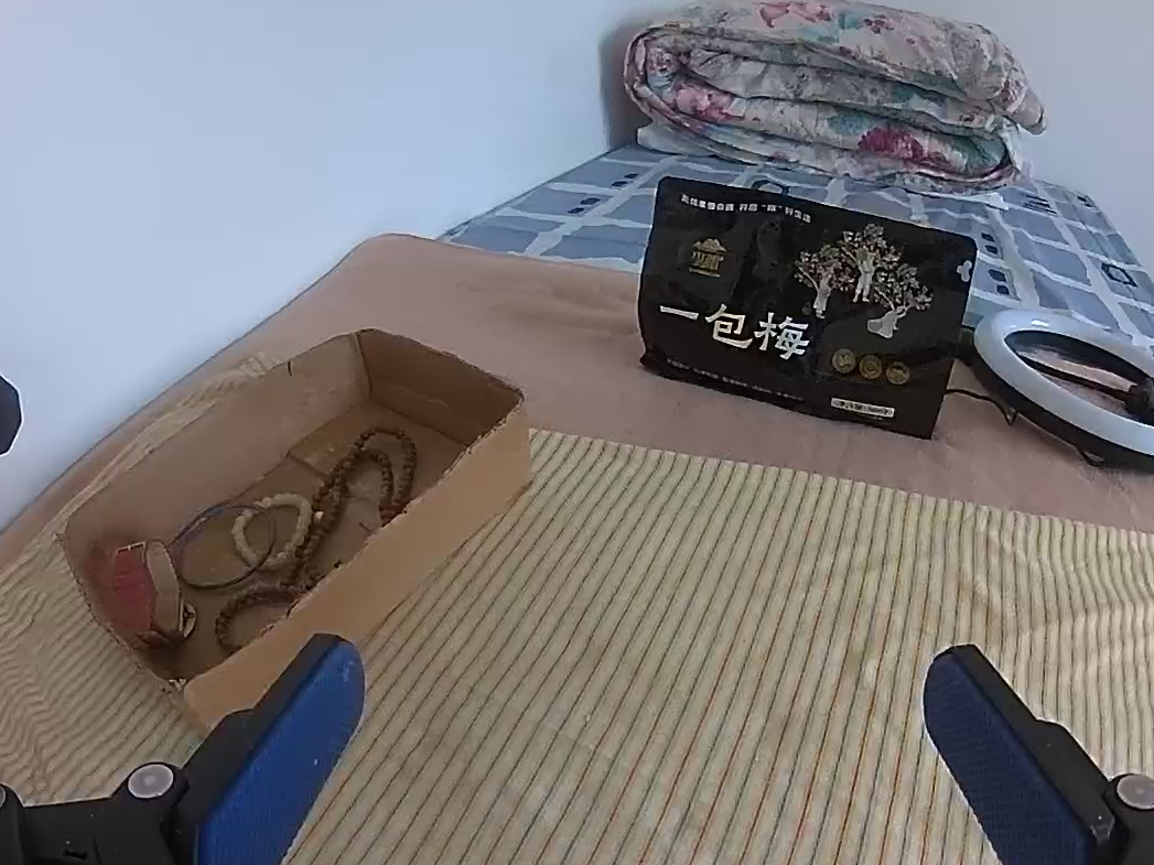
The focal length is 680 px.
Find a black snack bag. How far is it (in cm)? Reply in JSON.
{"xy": [824, 311], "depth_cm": 46.3}
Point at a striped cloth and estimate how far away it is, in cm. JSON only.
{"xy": [640, 833], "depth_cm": 24.8}
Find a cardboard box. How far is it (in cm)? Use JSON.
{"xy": [279, 430], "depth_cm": 41.9}
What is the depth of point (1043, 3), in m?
1.091
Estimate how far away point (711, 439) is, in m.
0.466
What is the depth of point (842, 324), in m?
0.459
